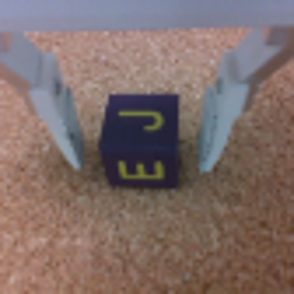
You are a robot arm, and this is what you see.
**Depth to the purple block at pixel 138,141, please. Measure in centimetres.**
16.4 cm

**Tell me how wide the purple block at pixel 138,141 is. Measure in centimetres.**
3.3 cm

